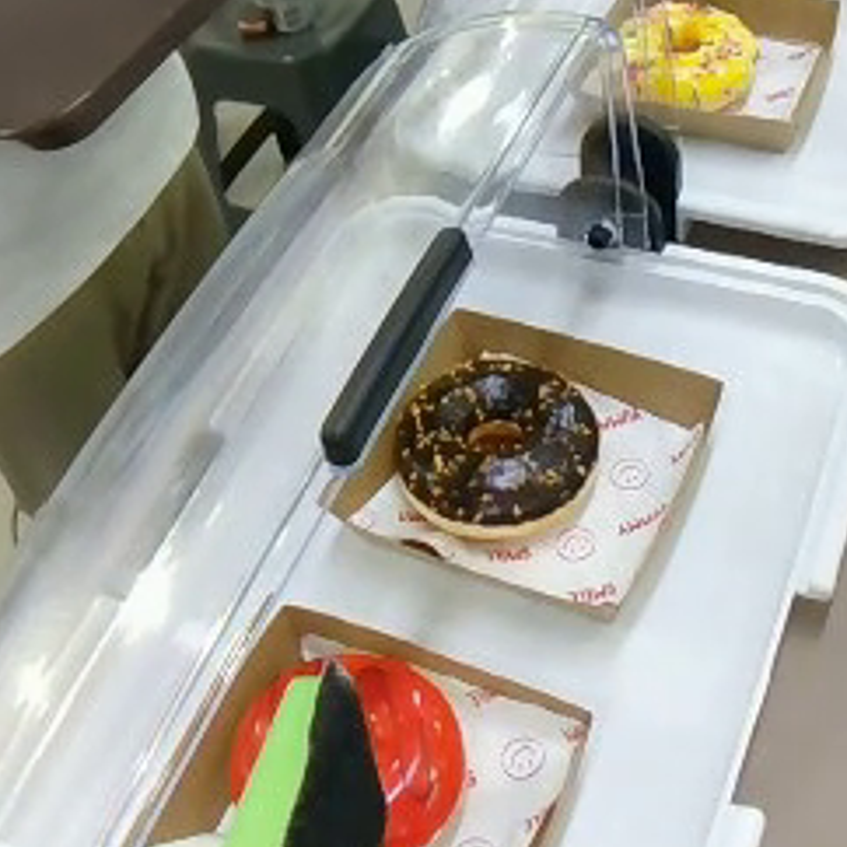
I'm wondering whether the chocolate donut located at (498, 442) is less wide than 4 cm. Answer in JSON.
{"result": false}
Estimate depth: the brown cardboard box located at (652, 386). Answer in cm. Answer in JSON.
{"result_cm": 59.4}
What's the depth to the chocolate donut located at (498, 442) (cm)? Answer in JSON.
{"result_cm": 56.2}
